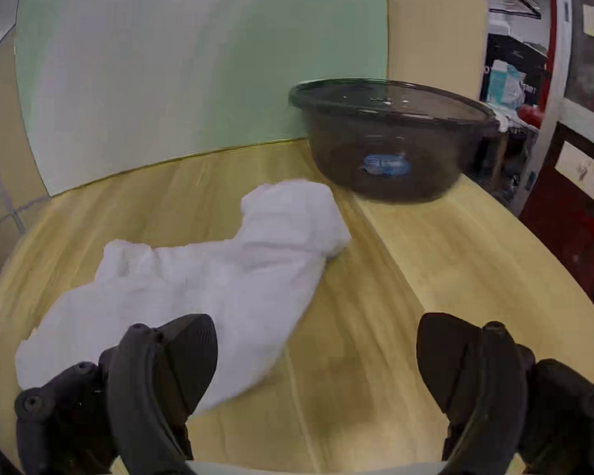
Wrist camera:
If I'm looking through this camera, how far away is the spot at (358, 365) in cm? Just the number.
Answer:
18.3
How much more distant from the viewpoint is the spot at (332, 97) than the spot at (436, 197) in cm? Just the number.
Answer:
9.6
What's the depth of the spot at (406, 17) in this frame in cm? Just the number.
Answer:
38.0
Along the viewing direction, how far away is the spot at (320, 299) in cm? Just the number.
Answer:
23.7
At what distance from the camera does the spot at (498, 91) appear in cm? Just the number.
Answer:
86.5
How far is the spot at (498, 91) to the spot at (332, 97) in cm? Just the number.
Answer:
137.5
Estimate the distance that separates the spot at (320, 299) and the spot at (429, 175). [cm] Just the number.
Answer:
23.6
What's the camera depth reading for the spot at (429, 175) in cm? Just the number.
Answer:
29.6
